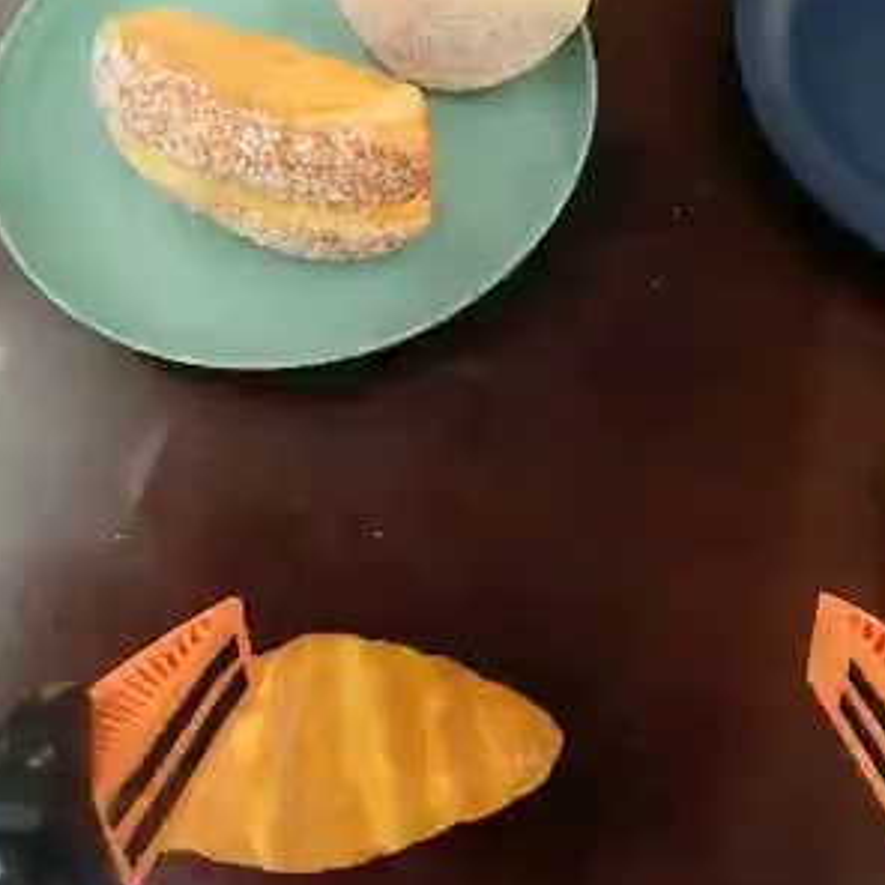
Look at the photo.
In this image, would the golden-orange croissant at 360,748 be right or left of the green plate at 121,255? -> right
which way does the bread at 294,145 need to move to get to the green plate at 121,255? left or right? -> left
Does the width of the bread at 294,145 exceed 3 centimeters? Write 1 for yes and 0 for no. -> 1
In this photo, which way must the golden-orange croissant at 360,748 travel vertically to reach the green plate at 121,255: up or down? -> up
